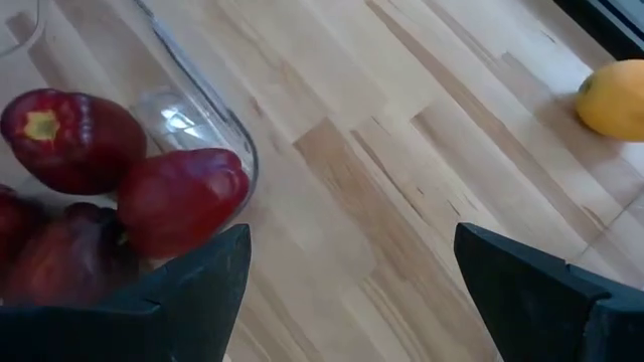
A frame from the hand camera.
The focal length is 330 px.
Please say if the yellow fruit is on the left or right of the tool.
right

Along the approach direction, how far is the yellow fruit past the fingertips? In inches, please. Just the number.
6.1

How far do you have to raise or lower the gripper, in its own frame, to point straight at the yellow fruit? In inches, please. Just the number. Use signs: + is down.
-1.4

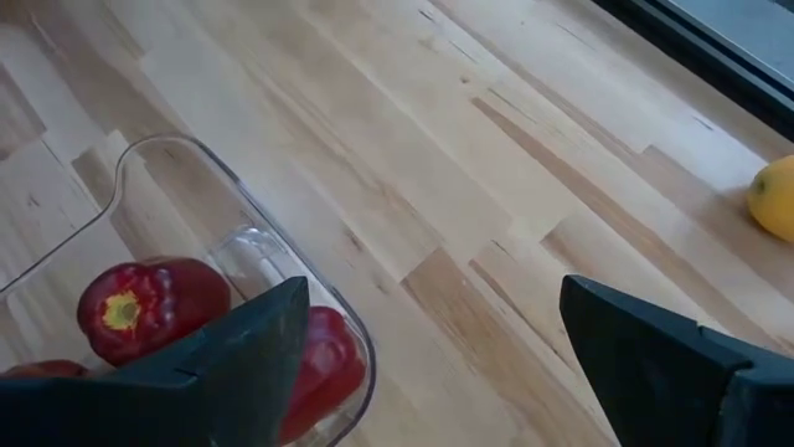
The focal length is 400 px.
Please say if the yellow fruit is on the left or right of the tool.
right

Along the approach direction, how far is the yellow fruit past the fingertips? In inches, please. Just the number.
5.7

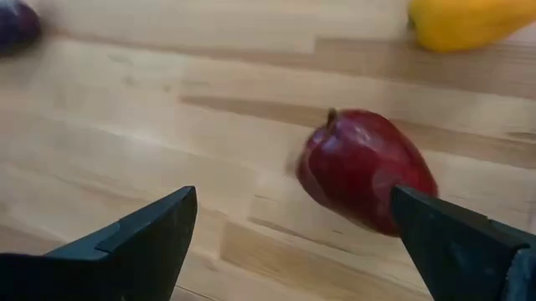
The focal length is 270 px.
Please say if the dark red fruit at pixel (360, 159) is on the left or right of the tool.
right

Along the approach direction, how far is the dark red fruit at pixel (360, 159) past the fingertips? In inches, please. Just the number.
1.6

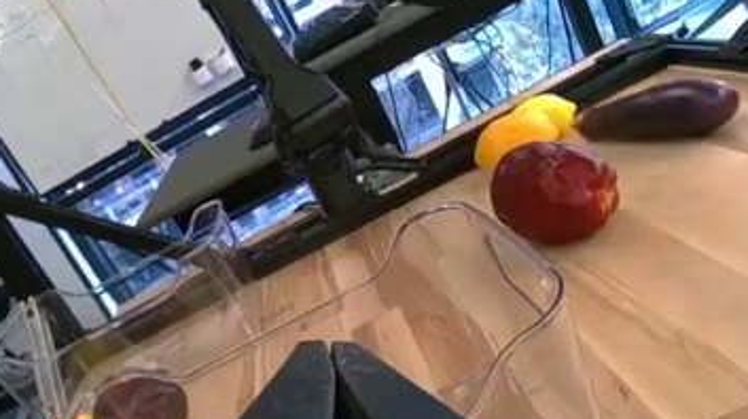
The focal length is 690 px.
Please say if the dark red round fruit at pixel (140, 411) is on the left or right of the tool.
left

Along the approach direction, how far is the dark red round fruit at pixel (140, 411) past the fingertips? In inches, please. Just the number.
13.9

